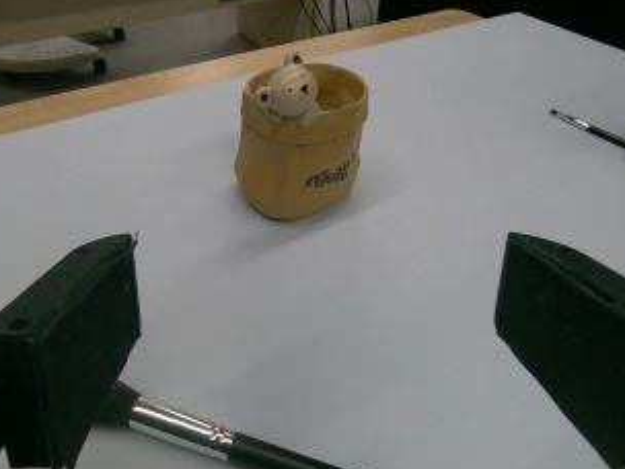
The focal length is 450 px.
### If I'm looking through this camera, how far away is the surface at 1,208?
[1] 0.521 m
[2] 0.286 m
[2]

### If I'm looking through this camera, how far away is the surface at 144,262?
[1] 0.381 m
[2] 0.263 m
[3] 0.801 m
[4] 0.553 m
[2]

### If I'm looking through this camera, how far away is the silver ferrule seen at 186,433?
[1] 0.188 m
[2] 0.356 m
[1]

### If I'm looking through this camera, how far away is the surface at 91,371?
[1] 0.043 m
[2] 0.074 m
[2]

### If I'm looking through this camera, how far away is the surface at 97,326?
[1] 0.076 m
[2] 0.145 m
[1]

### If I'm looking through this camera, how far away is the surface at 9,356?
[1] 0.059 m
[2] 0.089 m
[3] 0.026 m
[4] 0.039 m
[1]

